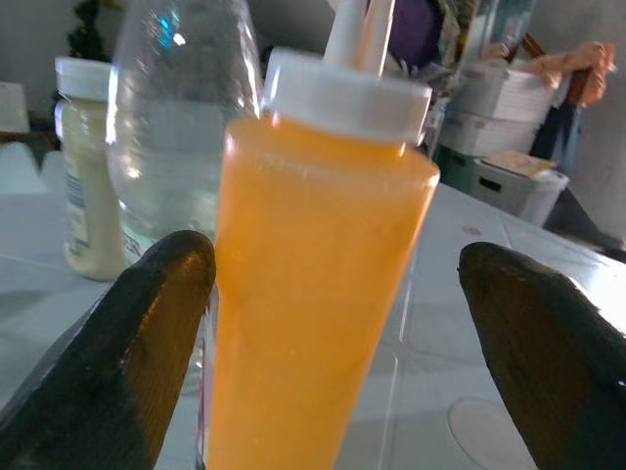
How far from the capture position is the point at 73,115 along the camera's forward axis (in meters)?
0.236

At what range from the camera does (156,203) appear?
16.1 centimetres

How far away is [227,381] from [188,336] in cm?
3.4

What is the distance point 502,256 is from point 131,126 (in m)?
0.140

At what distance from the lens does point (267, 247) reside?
0.083 meters

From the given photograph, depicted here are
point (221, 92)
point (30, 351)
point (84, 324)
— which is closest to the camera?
point (84, 324)

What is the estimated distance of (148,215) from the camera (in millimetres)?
163

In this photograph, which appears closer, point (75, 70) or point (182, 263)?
point (182, 263)

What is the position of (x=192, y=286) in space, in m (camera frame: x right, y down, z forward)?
(-0.024, 0.011, 0.081)

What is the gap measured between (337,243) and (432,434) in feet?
0.591

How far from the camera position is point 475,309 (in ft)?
0.302

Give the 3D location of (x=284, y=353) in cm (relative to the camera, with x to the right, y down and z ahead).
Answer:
(-0.7, 3.0, 9.9)

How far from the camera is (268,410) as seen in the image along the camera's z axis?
0.106 m

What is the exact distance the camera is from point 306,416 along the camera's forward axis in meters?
0.109

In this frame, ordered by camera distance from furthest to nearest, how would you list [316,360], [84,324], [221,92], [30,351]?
[30,351], [221,92], [316,360], [84,324]

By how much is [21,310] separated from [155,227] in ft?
0.480

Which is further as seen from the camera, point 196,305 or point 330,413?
point 330,413

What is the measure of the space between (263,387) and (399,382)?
6.41 inches

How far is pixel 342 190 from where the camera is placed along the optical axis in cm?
7.4

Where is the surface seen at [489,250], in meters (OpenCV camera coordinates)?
(0.041, 0.004, 0.093)

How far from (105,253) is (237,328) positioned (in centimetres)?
20.7

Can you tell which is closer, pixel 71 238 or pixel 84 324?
pixel 84 324

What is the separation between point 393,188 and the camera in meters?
0.076
